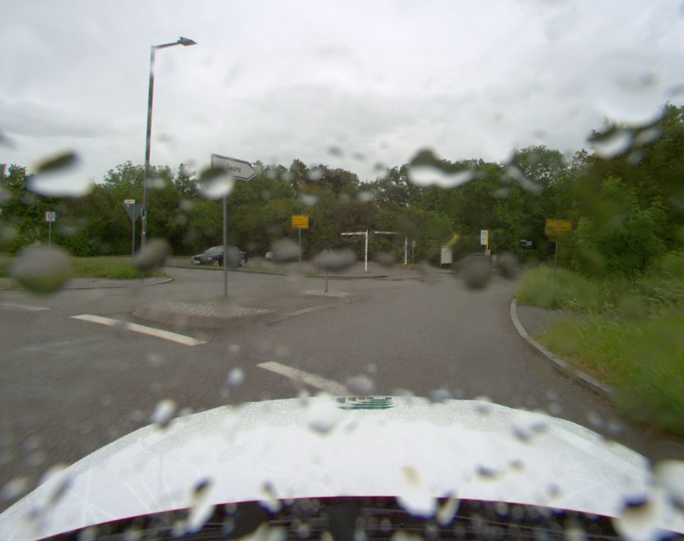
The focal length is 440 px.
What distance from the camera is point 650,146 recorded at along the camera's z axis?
14786mm

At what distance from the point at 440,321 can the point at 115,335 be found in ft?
18.1

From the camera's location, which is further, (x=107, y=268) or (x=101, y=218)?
(x=101, y=218)

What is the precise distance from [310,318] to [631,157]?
13.7m

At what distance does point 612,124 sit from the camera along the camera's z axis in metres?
16.4

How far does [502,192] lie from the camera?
58013 mm

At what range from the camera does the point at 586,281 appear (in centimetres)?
1204

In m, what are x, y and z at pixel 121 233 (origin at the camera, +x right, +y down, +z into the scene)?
(-23.72, -4.04, 47.23)

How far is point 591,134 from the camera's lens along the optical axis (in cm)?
1625

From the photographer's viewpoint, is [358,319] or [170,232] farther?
[170,232]

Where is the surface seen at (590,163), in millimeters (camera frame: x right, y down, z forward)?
(10070, -4293, 17124)

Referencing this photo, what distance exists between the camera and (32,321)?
7.17 m

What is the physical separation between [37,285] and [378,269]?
19.3 metres

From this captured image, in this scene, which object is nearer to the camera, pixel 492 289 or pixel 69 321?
pixel 69 321

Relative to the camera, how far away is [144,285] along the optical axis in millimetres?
12501

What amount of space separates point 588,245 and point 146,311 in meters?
11.5

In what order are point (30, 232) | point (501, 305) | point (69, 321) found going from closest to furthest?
point (69, 321), point (501, 305), point (30, 232)

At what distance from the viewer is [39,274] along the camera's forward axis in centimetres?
1482

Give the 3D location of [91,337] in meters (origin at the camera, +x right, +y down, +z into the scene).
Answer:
(-3.45, 0.89, 6.19)

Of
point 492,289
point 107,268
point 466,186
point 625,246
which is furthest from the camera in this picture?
point 466,186

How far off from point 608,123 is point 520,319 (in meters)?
12.0

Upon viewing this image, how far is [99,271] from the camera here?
1543 centimetres

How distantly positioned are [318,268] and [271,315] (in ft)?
63.1
